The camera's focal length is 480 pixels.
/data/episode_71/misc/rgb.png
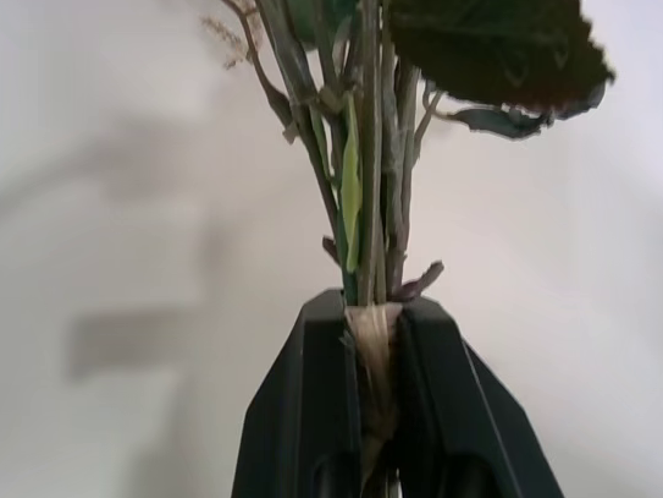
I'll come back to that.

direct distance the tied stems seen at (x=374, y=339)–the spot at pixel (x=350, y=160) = 3cm.
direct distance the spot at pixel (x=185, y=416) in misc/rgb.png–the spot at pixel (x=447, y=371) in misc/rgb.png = 8cm.
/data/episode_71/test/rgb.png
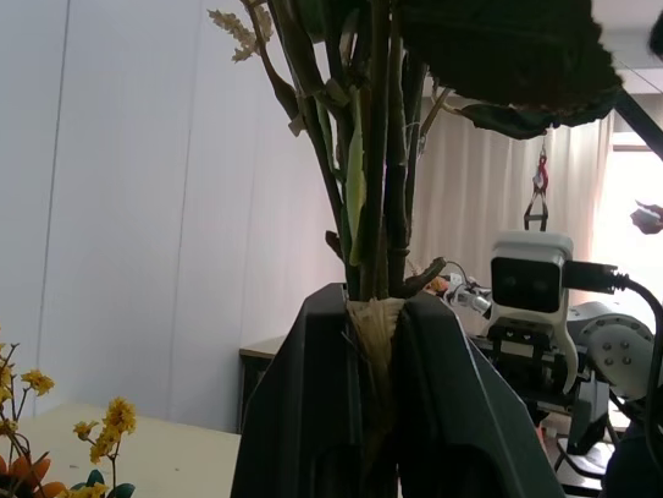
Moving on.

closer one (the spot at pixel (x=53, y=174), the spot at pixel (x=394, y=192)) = The spot at pixel (x=394, y=192).
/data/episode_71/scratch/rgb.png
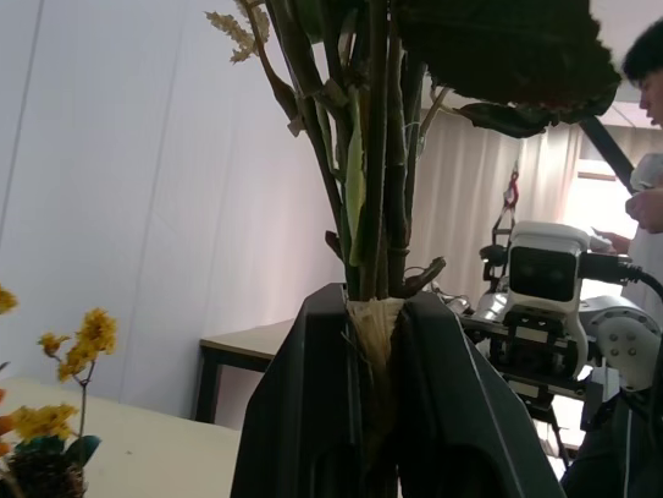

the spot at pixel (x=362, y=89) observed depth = 8cm.
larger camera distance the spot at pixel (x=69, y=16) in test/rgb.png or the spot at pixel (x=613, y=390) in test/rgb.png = The spot at pixel (x=69, y=16) in test/rgb.png.
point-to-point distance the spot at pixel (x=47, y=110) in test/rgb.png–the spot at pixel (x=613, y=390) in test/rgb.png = 89cm.
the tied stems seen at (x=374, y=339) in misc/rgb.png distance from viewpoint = 8cm.
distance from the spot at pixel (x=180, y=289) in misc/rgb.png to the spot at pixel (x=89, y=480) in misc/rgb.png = 5cm.
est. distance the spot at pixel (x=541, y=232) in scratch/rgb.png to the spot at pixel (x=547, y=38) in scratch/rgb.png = 24cm.
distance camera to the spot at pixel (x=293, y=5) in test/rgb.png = 9cm.
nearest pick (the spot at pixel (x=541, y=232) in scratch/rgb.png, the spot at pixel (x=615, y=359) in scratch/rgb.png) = The spot at pixel (x=541, y=232) in scratch/rgb.png.
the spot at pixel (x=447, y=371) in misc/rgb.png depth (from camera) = 7cm.
